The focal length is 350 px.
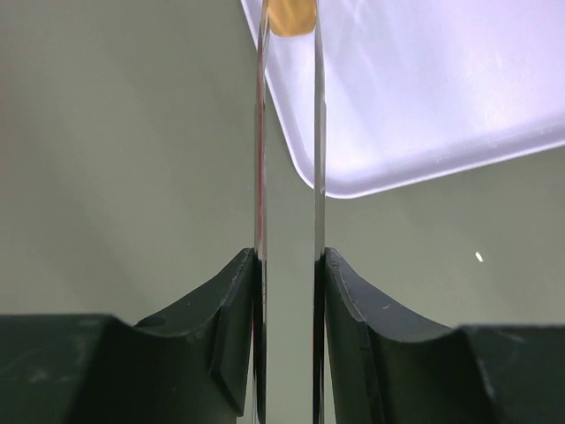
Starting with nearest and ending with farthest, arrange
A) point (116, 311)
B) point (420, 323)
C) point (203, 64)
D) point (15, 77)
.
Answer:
point (420, 323)
point (203, 64)
point (15, 77)
point (116, 311)

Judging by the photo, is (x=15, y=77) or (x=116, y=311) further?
(x=116, y=311)

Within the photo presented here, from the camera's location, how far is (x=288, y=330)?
293 millimetres

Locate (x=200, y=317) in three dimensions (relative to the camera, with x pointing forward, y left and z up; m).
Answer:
(0.077, 0.019, -0.023)

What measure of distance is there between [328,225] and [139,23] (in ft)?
0.63

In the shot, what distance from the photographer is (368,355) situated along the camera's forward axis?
63mm

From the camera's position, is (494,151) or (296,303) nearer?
(494,151)

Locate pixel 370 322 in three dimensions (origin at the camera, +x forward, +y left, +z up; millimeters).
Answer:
(72, -18, -23)

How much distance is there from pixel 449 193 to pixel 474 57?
0.08 m

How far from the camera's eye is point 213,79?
0.775ft

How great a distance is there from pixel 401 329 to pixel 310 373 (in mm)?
266

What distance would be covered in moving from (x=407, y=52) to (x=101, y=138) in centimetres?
22.9

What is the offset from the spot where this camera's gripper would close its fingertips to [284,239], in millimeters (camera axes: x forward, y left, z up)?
(117, 3, -2)

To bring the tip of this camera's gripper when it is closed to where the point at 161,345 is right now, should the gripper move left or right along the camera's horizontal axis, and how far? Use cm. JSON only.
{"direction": "left", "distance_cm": 1.7}

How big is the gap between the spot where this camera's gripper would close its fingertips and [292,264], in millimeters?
124

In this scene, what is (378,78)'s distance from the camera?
0.704 feet

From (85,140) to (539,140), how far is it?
320 mm

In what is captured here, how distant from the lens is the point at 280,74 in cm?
22.4

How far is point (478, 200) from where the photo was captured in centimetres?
22.9

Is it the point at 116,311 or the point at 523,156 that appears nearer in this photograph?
the point at 523,156

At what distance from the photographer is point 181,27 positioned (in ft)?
0.75

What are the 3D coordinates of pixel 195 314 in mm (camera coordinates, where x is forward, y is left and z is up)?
(79, 21, -23)

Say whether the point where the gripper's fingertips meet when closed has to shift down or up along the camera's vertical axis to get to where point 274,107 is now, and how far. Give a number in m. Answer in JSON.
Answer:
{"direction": "up", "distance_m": 0.090}

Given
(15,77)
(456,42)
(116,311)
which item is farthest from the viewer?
(116,311)

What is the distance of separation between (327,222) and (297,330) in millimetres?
102

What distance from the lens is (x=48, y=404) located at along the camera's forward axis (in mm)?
30

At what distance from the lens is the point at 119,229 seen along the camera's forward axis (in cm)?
29.3
